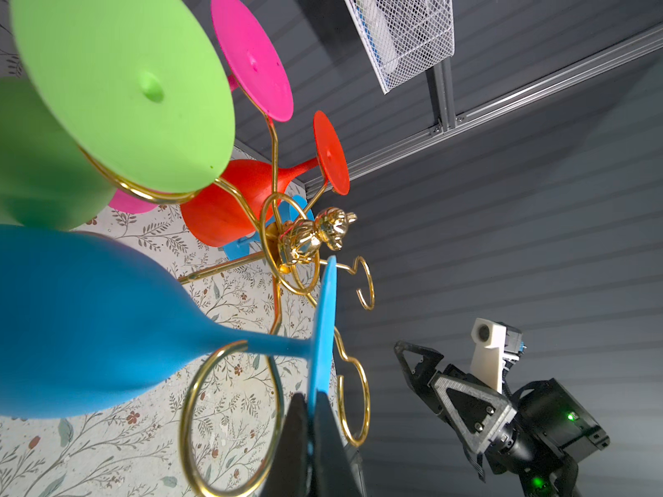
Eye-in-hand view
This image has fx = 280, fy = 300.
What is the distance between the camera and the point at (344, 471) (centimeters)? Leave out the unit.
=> 6.3
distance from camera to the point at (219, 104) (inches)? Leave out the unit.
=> 5.0
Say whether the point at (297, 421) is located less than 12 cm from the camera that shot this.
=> Yes.
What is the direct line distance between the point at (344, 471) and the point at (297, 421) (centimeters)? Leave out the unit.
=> 1.9
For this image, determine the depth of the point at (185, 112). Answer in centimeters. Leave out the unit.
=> 11.0
